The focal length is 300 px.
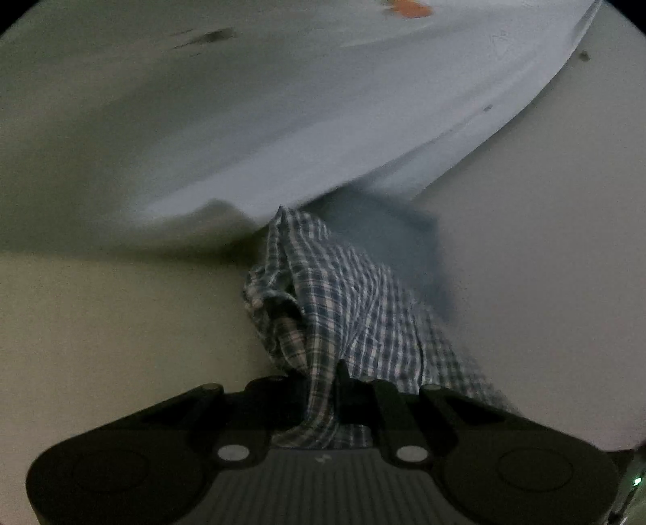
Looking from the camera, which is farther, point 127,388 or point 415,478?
point 127,388

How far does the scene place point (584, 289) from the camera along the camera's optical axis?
33.1 cm

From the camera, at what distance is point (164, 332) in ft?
1.027

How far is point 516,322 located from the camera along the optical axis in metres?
0.405

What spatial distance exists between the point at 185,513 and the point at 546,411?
52.5 cm

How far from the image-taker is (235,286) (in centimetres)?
44.6

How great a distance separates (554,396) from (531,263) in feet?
0.719

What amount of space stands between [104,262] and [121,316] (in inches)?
3.32

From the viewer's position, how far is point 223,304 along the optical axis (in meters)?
0.406

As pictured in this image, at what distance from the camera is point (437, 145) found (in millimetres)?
425

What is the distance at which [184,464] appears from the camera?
4.6 centimetres

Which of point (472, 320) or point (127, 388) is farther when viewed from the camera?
point (472, 320)

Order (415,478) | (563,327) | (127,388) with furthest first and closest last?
1. (563,327)
2. (127,388)
3. (415,478)

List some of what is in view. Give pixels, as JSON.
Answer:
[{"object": "blue-and-white checked shirt", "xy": [343, 307]}]

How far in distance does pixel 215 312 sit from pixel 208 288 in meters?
0.042

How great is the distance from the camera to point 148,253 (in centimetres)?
37.4

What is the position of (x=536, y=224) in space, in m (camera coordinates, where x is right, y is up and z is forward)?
(0.339, 0.068, 0.392)

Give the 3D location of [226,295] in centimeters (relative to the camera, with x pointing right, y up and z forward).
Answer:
(-14.0, -4.6, 42.0)
